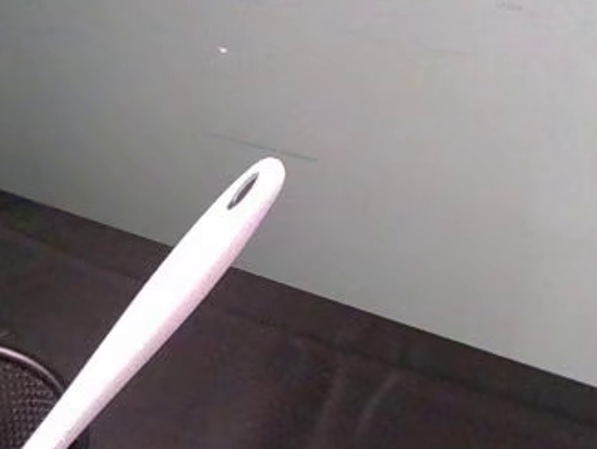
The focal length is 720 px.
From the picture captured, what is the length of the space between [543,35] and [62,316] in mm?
451

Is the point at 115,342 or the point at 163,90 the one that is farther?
the point at 163,90

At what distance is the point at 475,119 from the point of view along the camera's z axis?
0.66 m

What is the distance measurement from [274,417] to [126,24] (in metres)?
0.55

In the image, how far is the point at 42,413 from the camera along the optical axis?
206 mm

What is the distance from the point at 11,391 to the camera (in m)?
0.21

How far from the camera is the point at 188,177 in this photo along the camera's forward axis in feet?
2.67

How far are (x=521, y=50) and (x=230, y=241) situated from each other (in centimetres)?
51.9

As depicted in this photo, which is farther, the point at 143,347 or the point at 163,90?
the point at 163,90

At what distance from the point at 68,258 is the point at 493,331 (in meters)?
0.48

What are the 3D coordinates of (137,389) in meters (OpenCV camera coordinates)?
(-0.079, 0.081, 0.347)

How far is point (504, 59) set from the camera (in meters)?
0.63

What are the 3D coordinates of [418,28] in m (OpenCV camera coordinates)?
(0.106, -0.172, 0.650)

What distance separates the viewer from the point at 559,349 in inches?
28.74

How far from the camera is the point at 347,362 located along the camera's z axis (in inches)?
14.80

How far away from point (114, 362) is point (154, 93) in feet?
2.11

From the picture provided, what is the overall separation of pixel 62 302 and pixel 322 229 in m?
0.41

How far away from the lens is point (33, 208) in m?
0.48

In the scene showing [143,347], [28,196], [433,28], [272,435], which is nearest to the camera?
[143,347]

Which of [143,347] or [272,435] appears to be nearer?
[143,347]

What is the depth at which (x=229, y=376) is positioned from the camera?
1.179 ft

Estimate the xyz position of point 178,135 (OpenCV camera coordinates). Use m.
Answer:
(-0.132, -0.096, 0.795)

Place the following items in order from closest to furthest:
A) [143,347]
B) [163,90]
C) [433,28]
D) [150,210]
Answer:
[143,347] → [433,28] → [163,90] → [150,210]
